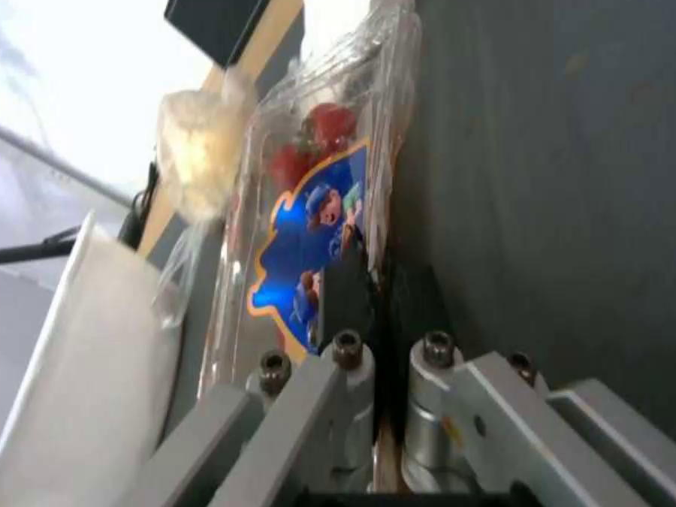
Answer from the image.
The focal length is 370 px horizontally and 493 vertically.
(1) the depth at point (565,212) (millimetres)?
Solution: 101 mm
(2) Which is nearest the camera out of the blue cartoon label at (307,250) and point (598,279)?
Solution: point (598,279)
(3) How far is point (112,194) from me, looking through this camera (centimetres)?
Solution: 89.9 cm
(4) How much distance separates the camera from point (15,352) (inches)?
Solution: 38.6 in
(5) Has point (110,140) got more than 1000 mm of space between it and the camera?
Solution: no
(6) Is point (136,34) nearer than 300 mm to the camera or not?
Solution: no
